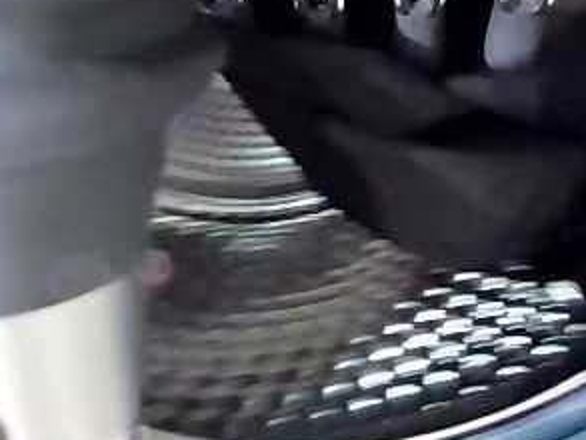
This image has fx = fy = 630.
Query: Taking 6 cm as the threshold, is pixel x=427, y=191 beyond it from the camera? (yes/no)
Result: yes
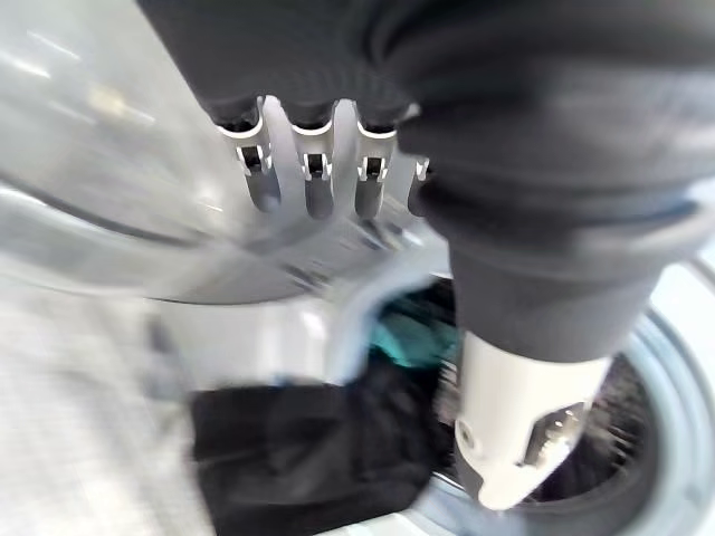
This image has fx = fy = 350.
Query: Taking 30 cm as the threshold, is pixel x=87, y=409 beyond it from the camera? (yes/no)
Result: yes
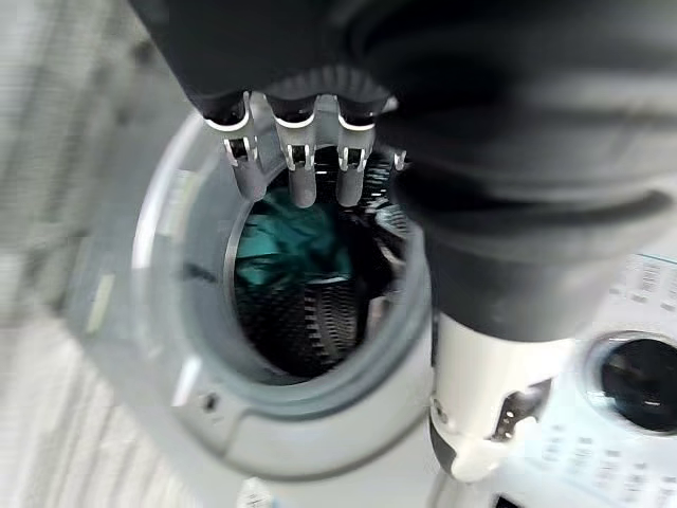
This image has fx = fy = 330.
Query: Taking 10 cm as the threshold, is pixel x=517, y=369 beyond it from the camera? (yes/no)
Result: no
